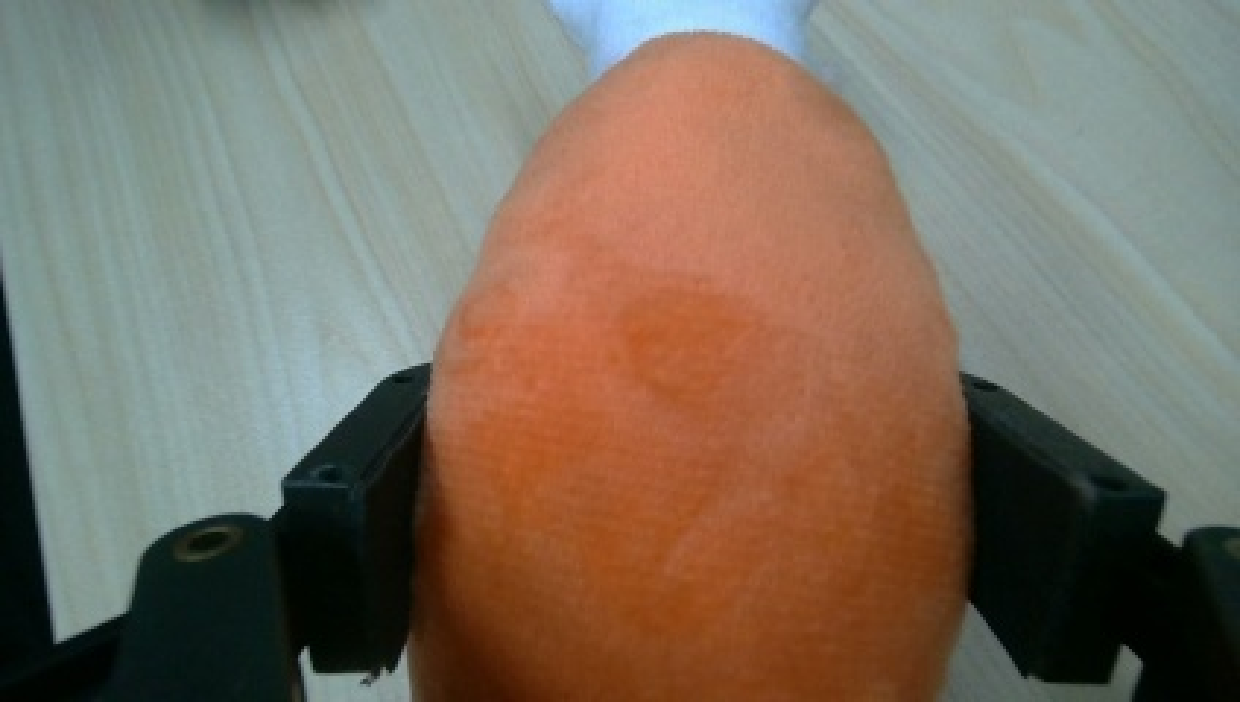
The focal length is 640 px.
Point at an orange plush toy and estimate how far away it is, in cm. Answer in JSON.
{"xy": [694, 519], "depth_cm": 5.9}
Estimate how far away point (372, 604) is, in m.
0.07
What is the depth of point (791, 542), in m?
0.06
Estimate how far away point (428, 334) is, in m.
0.14
